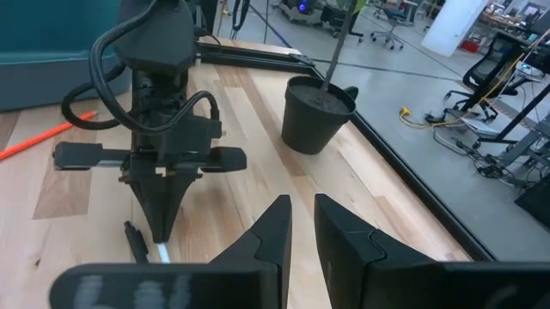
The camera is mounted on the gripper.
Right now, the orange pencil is 391 mm from the gripper tips.
